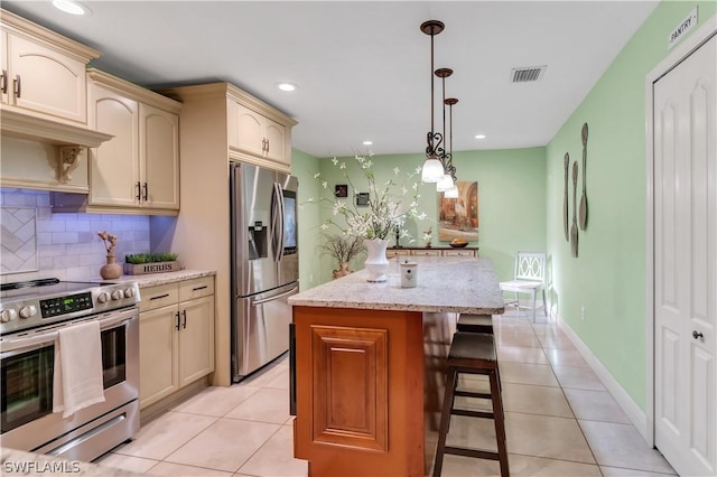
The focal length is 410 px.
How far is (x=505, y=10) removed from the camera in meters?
2.35

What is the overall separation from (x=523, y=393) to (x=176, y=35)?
139 inches

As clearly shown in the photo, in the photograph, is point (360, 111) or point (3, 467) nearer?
point (3, 467)

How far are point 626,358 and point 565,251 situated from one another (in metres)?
2.32

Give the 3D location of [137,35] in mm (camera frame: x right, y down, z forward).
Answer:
(-1410, -1296, 2592)

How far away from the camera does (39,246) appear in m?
2.66

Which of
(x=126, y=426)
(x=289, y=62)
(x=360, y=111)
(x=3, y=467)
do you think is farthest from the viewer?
(x=360, y=111)

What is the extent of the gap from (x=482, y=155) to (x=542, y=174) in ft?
3.17

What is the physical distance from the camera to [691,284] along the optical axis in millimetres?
1955

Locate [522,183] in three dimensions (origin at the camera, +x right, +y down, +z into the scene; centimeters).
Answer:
(260, -88, 643)

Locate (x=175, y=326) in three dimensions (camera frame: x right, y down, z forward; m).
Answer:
(-1.35, 0.65, 3.00)

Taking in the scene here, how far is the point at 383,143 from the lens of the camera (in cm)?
605

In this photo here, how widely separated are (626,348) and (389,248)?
404cm

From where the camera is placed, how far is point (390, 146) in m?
6.24

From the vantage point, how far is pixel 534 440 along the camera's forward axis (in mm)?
2459

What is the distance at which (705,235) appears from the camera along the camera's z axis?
184cm

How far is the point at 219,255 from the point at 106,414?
54.4 inches

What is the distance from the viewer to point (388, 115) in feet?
14.8

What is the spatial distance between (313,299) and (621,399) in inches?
94.9

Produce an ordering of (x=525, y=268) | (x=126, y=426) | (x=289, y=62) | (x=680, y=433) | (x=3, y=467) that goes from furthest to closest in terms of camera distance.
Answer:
(x=525, y=268) → (x=289, y=62) → (x=126, y=426) → (x=680, y=433) → (x=3, y=467)

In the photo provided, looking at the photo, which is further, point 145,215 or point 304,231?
point 304,231

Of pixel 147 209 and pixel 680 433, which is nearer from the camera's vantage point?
pixel 680 433

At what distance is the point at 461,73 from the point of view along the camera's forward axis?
10.7ft
